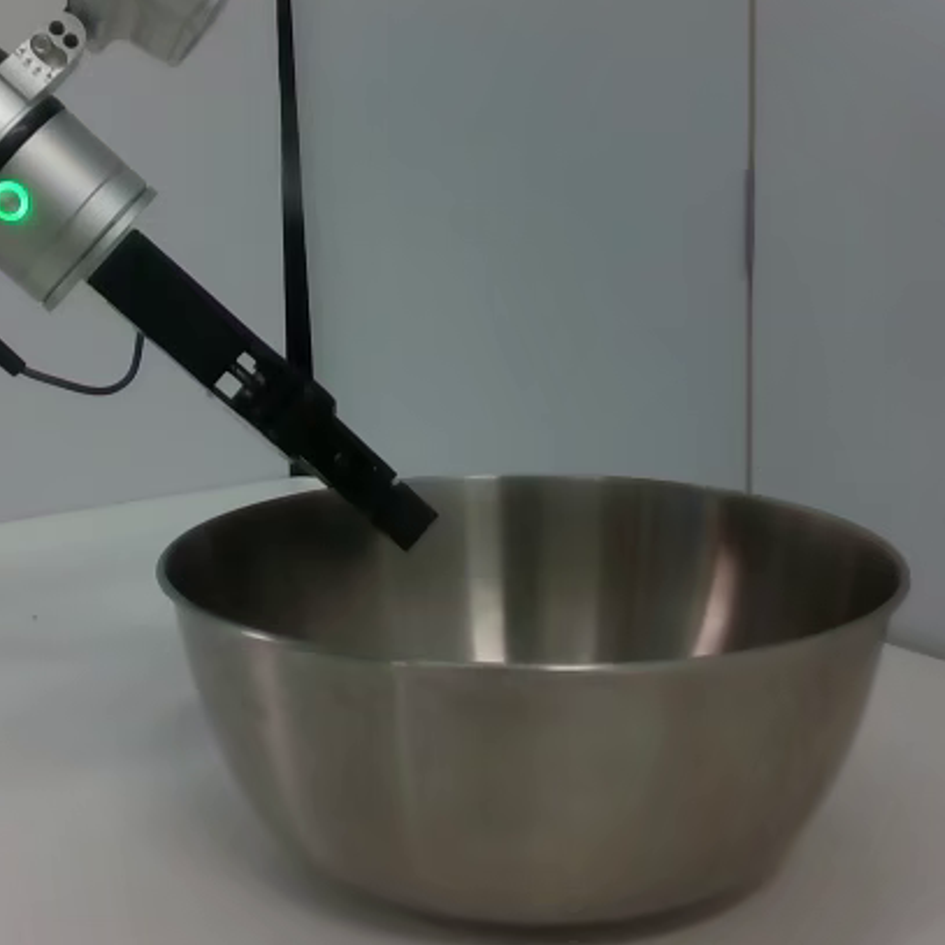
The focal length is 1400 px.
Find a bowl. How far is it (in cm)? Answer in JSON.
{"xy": [525, 744], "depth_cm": 34.7}
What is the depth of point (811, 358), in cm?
61.9
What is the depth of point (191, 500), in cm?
94.0
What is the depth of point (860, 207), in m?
0.590
